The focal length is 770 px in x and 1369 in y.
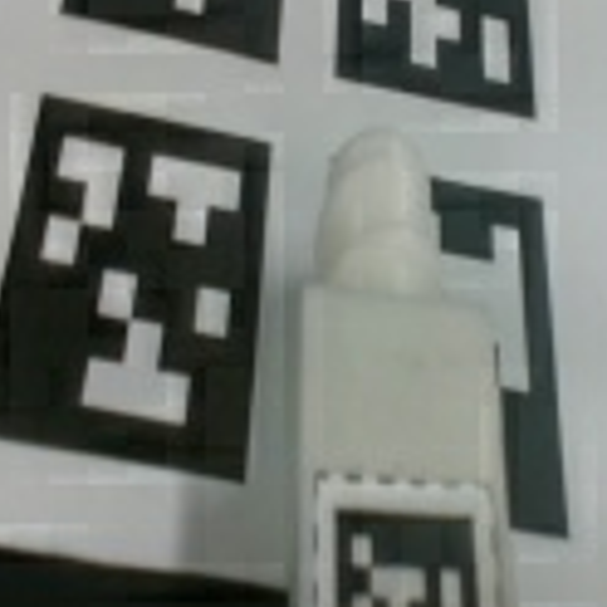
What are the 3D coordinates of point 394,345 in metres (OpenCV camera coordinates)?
(0.014, 0.003, 0.115)

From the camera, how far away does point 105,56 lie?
0.565 ft

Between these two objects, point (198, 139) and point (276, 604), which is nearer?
point (276, 604)

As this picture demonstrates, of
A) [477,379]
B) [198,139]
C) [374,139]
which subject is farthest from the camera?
[198,139]

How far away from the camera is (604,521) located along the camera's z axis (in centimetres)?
14.1

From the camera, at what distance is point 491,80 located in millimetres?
180

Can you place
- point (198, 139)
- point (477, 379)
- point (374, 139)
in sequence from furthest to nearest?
point (198, 139) → point (374, 139) → point (477, 379)

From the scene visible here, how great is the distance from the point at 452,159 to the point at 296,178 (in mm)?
35

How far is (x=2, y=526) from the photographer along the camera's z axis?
133 mm

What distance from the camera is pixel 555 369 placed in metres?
0.153

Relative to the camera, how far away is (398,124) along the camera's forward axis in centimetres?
17.3

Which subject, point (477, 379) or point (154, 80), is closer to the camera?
point (477, 379)

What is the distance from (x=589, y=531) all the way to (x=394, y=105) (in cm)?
6.9

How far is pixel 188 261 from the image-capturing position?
0.155 meters

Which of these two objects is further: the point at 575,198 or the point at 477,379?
the point at 575,198

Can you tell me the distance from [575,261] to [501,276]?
0.017 m

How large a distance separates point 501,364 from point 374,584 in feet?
0.199

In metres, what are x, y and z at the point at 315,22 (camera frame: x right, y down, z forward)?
(0.003, -0.037, 0.182)

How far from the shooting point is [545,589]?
13.6 cm

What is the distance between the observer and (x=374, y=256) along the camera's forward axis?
12.5 cm

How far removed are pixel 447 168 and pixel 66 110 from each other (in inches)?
3.19

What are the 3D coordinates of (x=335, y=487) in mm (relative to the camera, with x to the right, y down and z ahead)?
(4, 14, 106)
